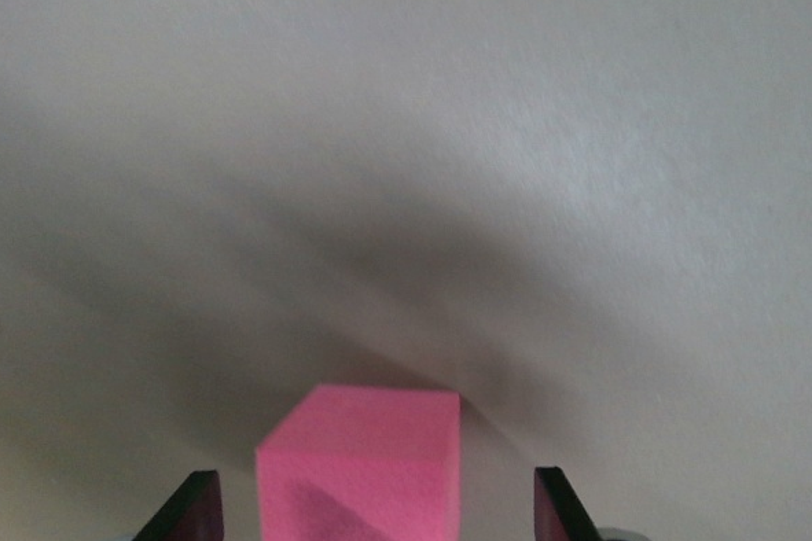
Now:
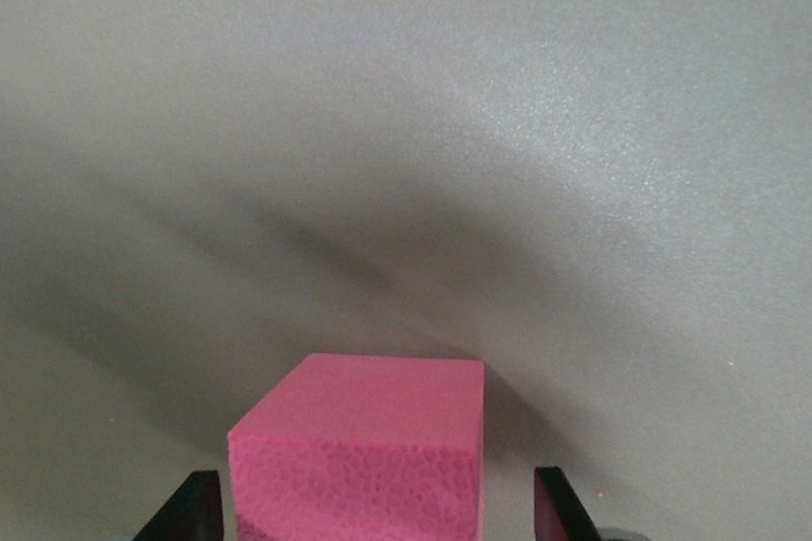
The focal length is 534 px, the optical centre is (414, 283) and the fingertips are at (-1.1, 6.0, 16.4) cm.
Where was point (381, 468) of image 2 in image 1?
[375, 481]
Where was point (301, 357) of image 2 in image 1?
[310, 387]
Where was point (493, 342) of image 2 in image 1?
[491, 352]
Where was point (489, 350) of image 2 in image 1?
[486, 358]
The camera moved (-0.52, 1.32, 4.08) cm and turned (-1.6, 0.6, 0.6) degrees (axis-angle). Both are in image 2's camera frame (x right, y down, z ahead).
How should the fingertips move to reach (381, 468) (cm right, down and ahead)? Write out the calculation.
Same point in image 1: (375, 481)
Lens distortion: small
With the camera's turn undone = (375, 481) rotated by (1.6, -0.6, -0.6) degrees = (372, 465)
Parallax in x = 372 - 381 = -9 px, too small to triangulate
Depth ~ 12.1 cm
Right of the camera = (x - centre x) * depth / focal length = (381 - 414) * 12.1 / 534 = -0.7 cm
Down from the camera = (y - centre y) * depth / focal length = (468 - 283) * 12.1 / 534 = 4.2 cm
Offset = (right, down, depth) - fingertips = (-0.7, 4.2, 12.1) - (-1.1, 6.0, 16.4) = (0.4, -1.8, -4.3) cm
Between the fingers? no
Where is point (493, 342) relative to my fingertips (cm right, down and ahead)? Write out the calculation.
Same point in image 1: (491, 352)
Lens distortion: small
With the camera's turn undone = (491, 352) rotated by (1.6, -0.6, -0.6) degrees = (486, 336)
Parallax in x = 486 - 493 = -7 px, too small to triangulate
Depth ~ 17.2 cm
Right of the camera = (x - centre x) * depth / focal length = (493 - 414) * 17.2 / 534 = 2.5 cm
Down from the camera = (y - centre y) * depth / focal length = (342 - 283) * 17.2 / 534 = 1.9 cm
Offset = (right, down, depth) - fingertips = (2.5, 1.9, 17.2) - (-1.1, 6.0, 16.4) = (3.6, -4.1, 0.8) cm
Between the fingers? no
